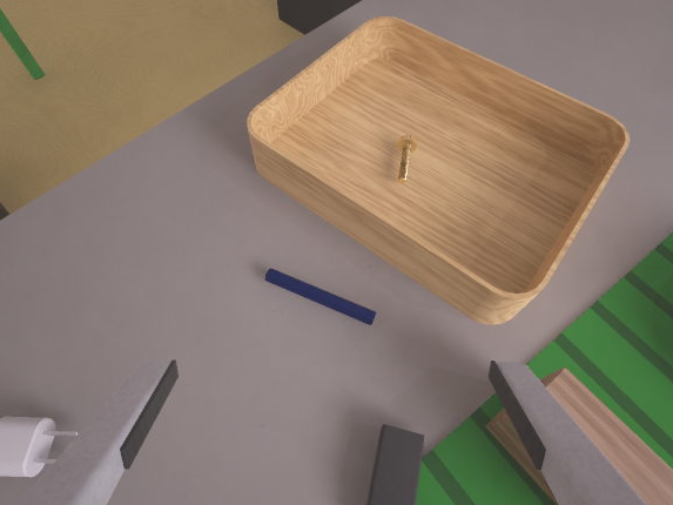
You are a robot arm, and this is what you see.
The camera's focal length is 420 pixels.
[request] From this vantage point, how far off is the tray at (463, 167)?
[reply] Approximately 31.9 cm
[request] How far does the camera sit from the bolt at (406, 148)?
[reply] Approximately 31.4 cm
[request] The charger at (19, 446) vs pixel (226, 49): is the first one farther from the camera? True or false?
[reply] False
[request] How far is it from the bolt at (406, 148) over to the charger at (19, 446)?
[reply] Approximately 29.1 cm
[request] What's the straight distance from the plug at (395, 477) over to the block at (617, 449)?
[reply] Approximately 9.8 cm
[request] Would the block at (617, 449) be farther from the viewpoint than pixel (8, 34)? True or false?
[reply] False
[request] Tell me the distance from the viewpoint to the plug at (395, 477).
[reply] Approximately 20.6 cm
